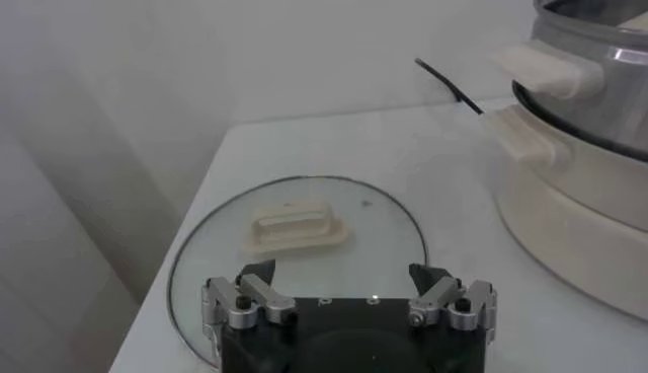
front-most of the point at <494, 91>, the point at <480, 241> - The point at <480, 241>.
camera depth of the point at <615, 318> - 11.4 in.
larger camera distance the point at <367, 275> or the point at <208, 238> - The point at <208, 238>.
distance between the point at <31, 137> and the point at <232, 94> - 16.4 in.
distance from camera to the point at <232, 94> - 24.3 in.
